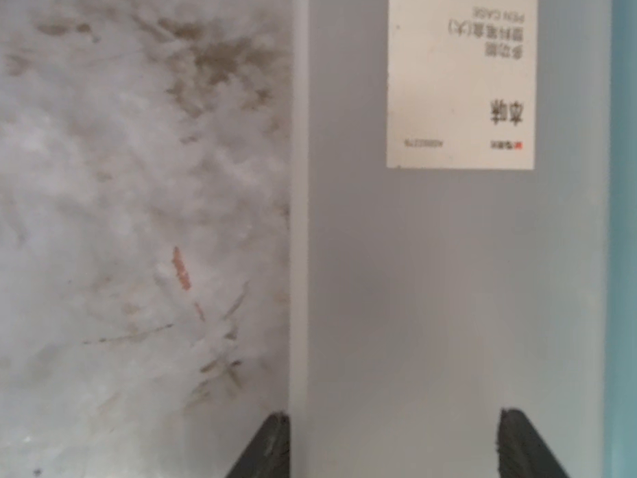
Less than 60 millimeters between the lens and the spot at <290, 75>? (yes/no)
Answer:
no
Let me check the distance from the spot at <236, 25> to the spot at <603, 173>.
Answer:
90 millimeters
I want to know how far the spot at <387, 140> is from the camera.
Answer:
87 millimeters
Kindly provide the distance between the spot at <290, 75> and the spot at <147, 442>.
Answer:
83 millimeters
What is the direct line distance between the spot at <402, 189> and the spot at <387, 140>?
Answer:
9 millimeters
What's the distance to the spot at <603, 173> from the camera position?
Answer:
97 millimeters
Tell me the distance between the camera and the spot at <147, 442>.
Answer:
115 millimeters
